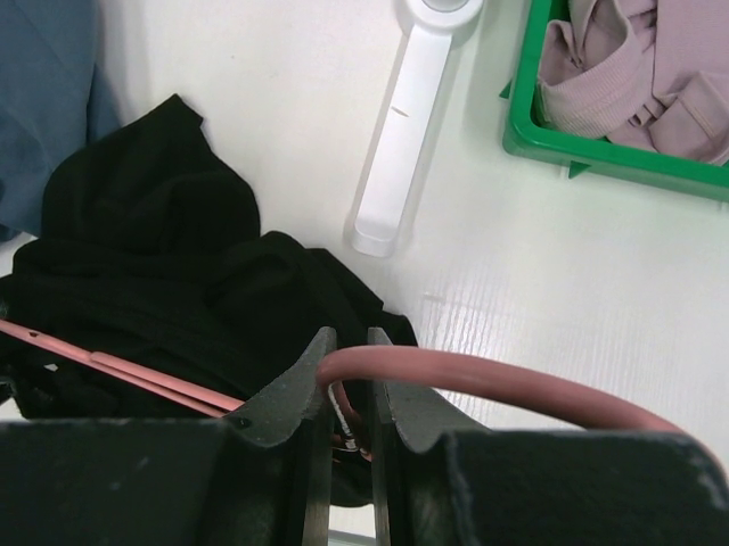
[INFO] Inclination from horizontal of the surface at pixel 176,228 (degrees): 42
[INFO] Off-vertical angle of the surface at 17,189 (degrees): 74
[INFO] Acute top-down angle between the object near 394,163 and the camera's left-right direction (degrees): 74
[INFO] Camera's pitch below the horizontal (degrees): 87
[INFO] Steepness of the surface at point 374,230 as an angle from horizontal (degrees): 34
